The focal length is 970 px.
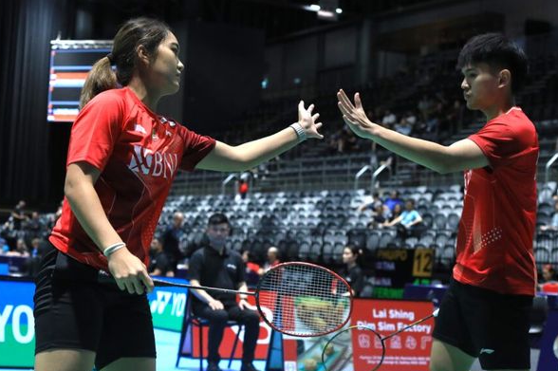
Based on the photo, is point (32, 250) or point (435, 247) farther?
point (32, 250)

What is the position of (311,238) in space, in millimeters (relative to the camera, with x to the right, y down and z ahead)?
(612, 993, 18102)

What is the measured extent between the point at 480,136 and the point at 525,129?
0.66 ft

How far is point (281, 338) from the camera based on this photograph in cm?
914

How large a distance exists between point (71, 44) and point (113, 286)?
17.3 m

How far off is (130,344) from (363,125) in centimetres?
105

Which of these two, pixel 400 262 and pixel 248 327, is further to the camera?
pixel 400 262

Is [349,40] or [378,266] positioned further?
[349,40]

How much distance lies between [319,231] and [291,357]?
9261 mm

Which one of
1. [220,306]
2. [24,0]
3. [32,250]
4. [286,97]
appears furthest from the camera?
[286,97]

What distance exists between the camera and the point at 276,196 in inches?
907

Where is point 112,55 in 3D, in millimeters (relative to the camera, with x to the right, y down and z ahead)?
(-545, -426, 3178)

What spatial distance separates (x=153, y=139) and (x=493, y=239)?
1289 millimetres

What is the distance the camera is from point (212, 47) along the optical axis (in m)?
30.3

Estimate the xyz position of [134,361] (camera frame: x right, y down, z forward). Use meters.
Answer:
(-0.44, 0.54, 2.97)

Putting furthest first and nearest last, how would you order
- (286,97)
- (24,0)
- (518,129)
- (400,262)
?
(286,97), (24,0), (400,262), (518,129)

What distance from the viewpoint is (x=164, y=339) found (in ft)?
39.8

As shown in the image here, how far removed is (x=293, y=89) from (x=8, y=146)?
34.5ft

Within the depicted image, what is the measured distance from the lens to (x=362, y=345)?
30.3ft

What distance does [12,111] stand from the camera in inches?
1137

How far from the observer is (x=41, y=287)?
2894 millimetres

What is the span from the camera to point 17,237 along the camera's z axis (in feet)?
77.9

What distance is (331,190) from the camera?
2224 centimetres
